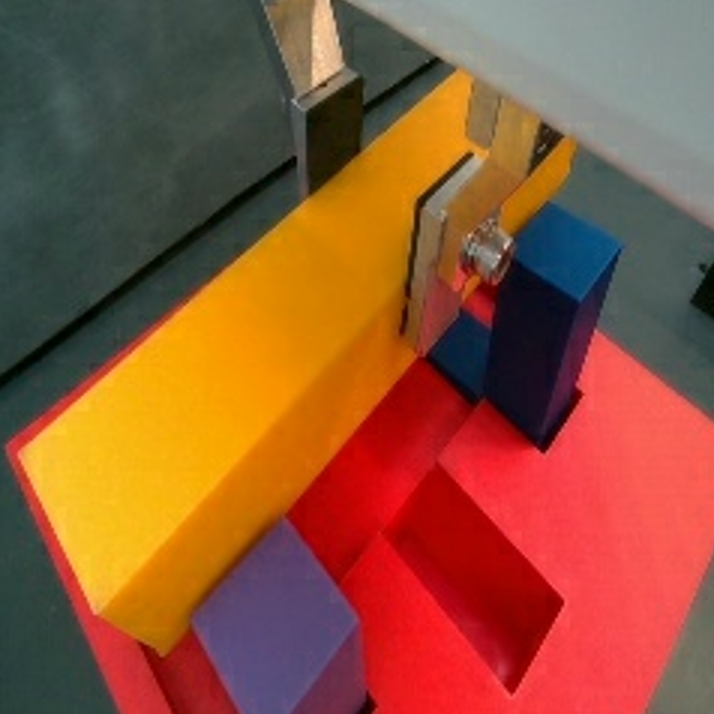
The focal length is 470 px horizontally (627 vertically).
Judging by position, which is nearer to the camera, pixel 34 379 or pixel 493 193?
pixel 493 193

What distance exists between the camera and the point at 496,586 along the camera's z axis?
0.20 meters

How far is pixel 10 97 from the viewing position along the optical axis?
10.94 inches

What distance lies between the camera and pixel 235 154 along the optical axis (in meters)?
0.35

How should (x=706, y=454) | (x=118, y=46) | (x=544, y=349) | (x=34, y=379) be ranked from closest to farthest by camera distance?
(x=544, y=349) < (x=706, y=454) < (x=34, y=379) < (x=118, y=46)

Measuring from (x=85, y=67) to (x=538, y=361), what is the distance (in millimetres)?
307

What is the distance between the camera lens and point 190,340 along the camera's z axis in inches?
4.43

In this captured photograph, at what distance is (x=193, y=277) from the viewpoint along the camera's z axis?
325 millimetres

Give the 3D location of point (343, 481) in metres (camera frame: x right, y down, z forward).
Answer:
(-0.006, 0.041, 0.205)

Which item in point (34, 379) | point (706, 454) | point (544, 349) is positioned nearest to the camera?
point (544, 349)

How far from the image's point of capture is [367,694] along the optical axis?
0.16m

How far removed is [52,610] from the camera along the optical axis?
0.22 metres

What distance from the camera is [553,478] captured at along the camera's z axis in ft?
0.64

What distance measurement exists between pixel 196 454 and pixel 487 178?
0.261ft

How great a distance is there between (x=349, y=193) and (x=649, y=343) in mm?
246

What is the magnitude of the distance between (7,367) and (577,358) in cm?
31.4

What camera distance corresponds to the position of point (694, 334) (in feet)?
0.98

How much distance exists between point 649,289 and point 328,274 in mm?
283

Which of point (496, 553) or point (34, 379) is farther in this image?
point (34, 379)

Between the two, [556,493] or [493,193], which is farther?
[556,493]

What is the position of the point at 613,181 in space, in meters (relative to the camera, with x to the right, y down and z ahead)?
(0.202, -0.104, 0.374)

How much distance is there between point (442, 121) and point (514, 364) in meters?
0.08

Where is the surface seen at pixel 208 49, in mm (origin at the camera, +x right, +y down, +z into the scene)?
(-108, -168, 340)
